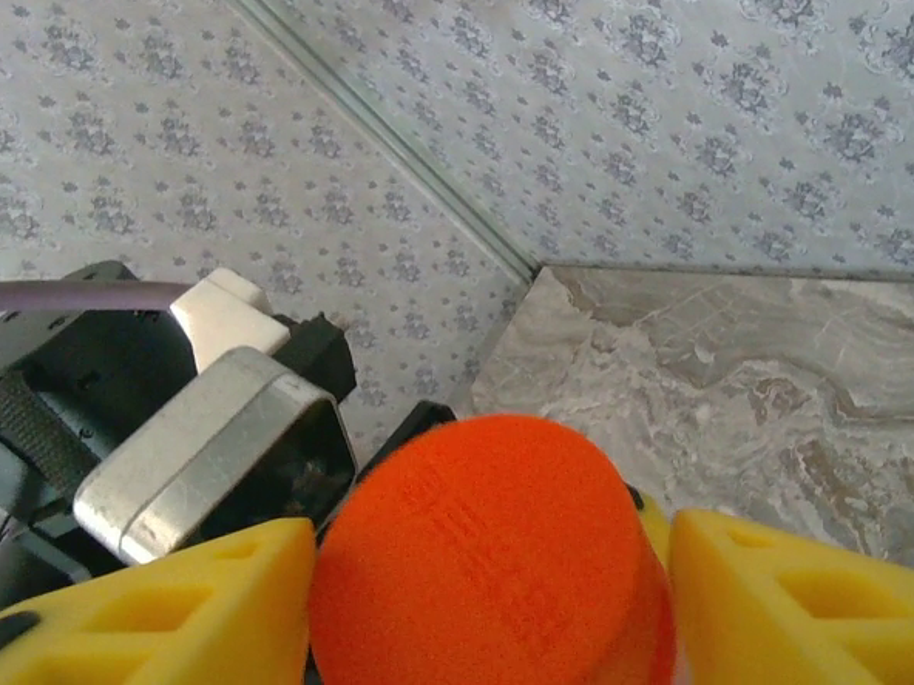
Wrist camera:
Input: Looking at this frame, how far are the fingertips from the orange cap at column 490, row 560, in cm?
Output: Looks like 1.3 cm.
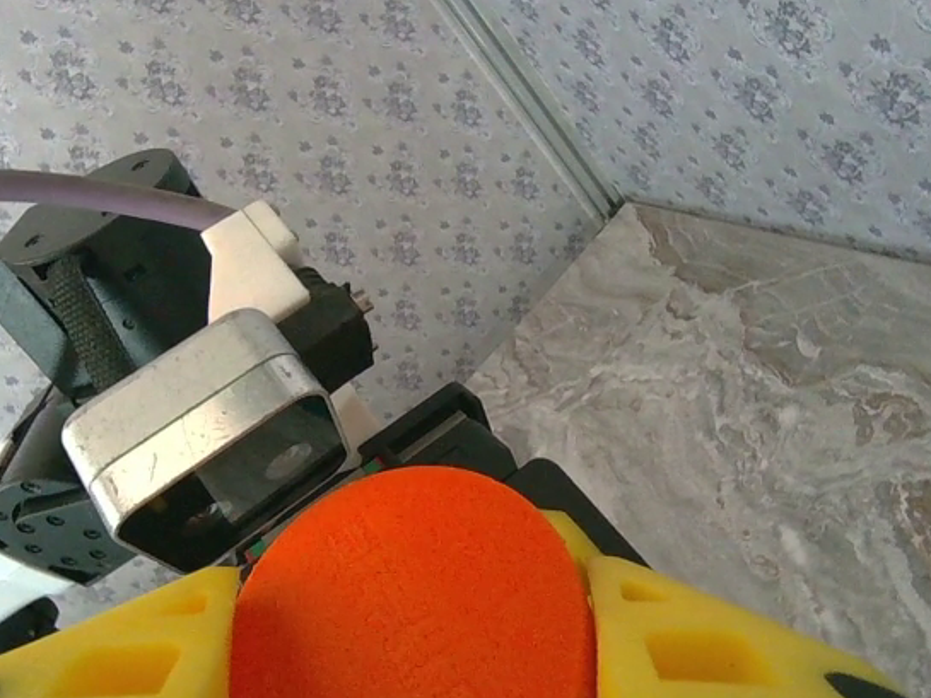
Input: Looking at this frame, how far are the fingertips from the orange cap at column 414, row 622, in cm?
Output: Looks like 1.6 cm.
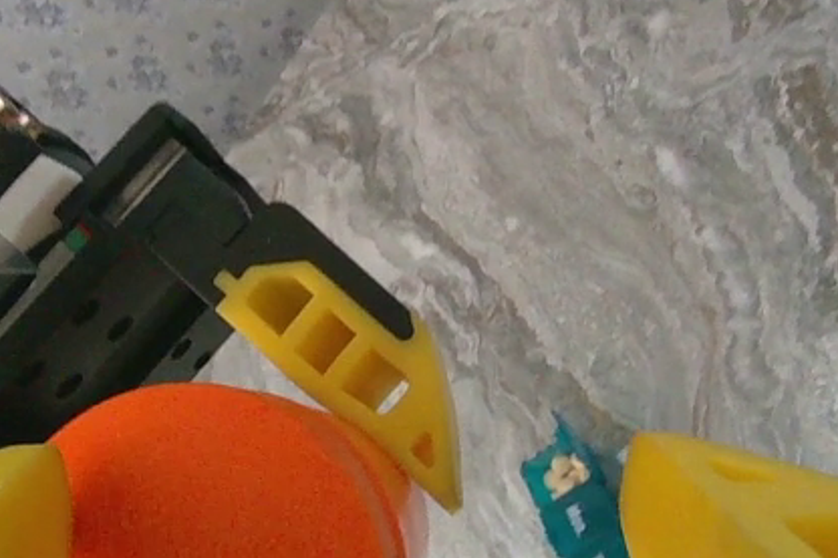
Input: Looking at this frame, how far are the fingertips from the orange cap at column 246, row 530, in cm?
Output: Looks like 1.3 cm.
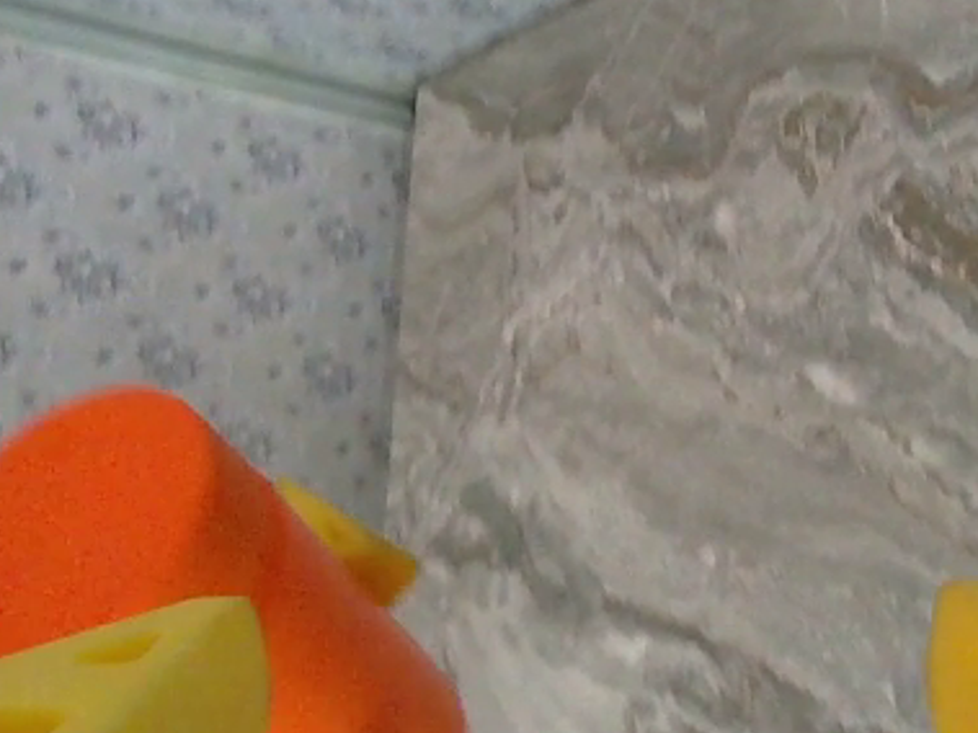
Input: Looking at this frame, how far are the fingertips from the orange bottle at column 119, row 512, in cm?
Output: Looks like 8.8 cm.
